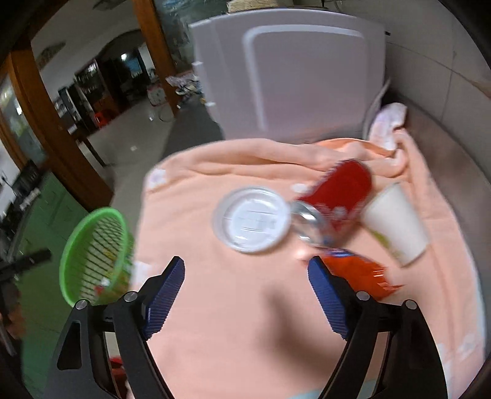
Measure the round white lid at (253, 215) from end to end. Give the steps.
Actual size ≈ 9.4 cm
Opposite edges: (230, 247), (273, 190)
Size in the image = √((273 - 230)² + (247 - 190)²) = 71 px
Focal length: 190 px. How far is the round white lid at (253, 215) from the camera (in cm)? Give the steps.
Depth = focal length · actual size / size in the image = 190 · 9.4 / 71 = 25.2 cm
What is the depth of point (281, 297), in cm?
18.4
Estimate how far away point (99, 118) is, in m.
3.371
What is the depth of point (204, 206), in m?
0.278
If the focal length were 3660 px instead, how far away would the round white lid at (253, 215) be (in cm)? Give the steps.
Depth = focal length · actual size / size in the image = 3660 · 9.4 / 71 = 484.6 cm
